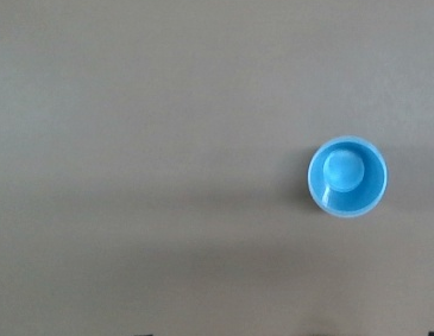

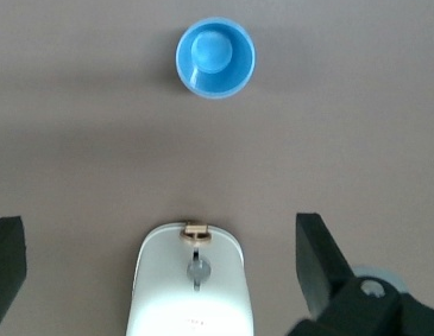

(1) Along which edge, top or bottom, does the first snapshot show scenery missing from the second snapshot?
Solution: Top
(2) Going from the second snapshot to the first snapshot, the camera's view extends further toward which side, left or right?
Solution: Left
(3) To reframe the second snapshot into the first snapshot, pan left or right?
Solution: Left
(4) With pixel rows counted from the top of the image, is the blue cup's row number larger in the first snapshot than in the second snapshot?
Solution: Yes
